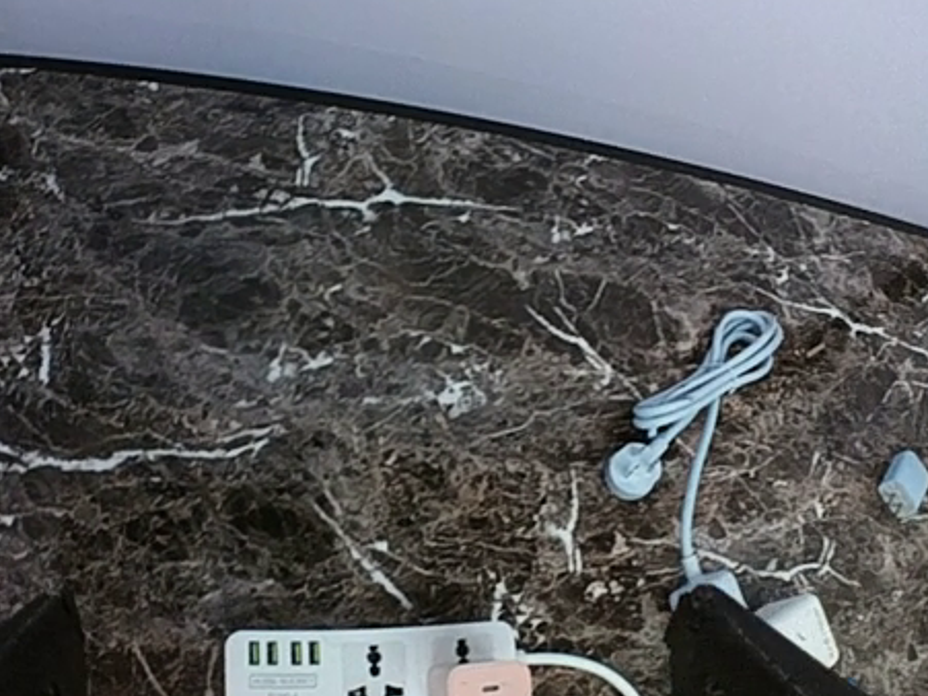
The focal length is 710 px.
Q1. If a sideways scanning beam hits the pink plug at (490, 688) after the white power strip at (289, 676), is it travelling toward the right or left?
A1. right

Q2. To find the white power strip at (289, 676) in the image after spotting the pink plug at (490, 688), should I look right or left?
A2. left

